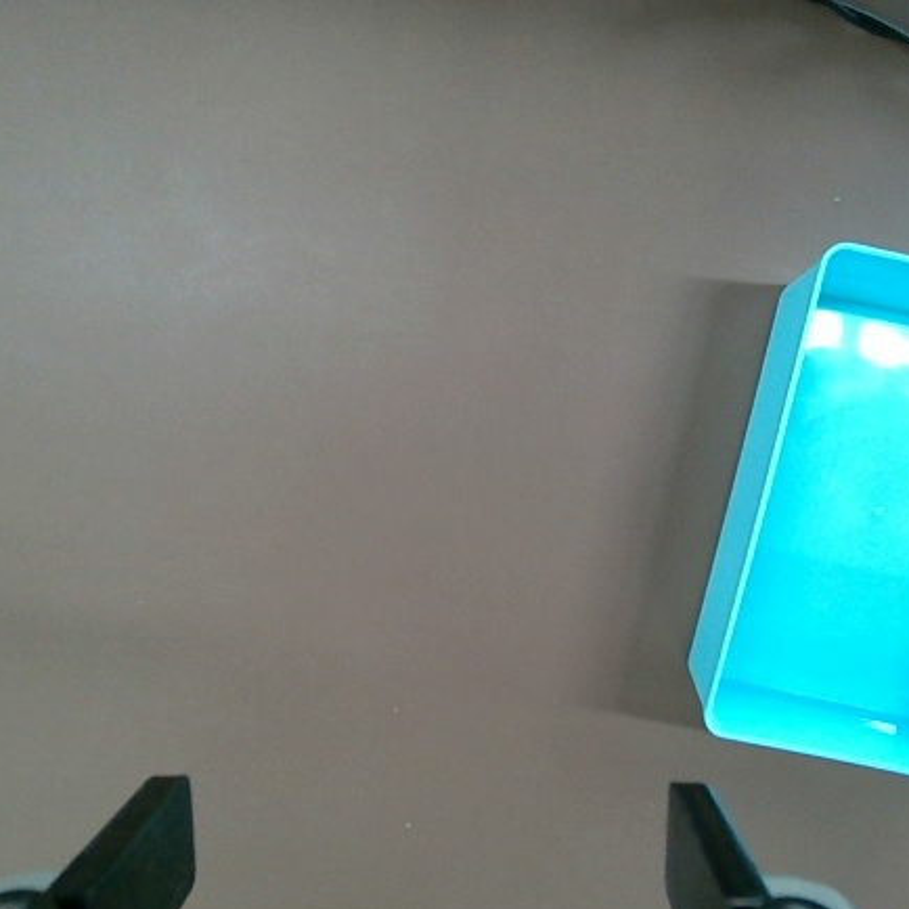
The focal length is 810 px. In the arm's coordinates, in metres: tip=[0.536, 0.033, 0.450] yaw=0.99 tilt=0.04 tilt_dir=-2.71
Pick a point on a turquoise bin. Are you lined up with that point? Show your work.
Turquoise bin: pixel (742, 526)
Where the gripper would land: (491, 527)
Error right in the picture ≈ 0.170 m
Error up in the picture ≈ 0.007 m
Picture right, in the arm's axes = (cos(yaw), sin(yaw)) = (cos(0.99), sin(0.99)) = (0.549, 0.836)
Picture up, in the arm's axes = (-sin(yaw), cos(yaw)) = (-0.836, 0.549)
Move = error right × picture right + error up × picture up = 0.170 × (0.549, 0.836) + 0.007 × (-0.836, 0.549) = (0.087, 0.146) m
Target = tip + move = (0.536, 0.033) + (0.087, 0.146) = (0.623, 0.179) m
Length of the move = √(0.087² + 0.146²) = 0.170 m
Lined up (within 0.02 m)? 0.170 ≥ 0.02, so no
